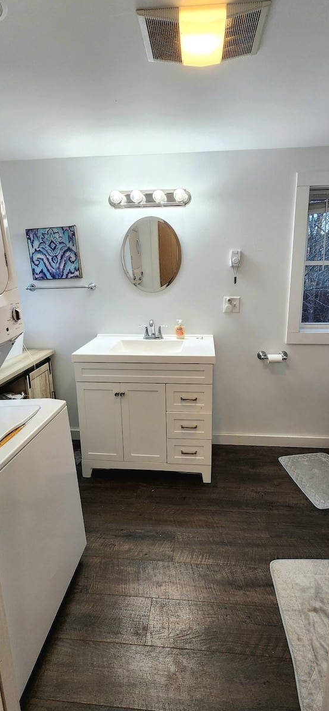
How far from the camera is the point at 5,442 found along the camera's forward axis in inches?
45.7

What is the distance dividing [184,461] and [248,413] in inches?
29.9

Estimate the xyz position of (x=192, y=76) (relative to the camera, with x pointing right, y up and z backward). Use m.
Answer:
(0.12, 1.20, -1.32)

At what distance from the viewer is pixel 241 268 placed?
7.99 feet

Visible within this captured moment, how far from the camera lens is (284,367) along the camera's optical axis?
2578mm

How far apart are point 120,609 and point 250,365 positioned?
5.84 feet

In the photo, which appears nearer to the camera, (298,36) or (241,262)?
(298,36)

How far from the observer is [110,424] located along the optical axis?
2.28 m

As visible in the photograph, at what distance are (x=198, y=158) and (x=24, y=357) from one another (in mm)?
1995

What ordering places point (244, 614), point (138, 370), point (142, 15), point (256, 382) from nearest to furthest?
point (142, 15)
point (244, 614)
point (138, 370)
point (256, 382)

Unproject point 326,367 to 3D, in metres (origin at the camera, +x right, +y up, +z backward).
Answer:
(1.29, -0.09, -2.53)

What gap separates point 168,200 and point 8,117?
3.53 ft

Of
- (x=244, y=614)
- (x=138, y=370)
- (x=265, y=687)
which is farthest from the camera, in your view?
(x=138, y=370)

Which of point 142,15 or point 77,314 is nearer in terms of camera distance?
point 142,15

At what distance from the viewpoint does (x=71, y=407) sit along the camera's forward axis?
291 centimetres

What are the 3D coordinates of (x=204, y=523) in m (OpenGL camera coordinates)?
(0.24, -0.99, -1.94)

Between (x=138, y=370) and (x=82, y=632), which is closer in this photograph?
(x=82, y=632)

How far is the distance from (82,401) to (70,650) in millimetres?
1273

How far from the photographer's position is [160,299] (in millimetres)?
2566

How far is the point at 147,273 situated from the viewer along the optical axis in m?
2.51

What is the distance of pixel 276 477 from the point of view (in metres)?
2.34

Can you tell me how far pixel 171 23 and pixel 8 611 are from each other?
199 cm

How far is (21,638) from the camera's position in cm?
114
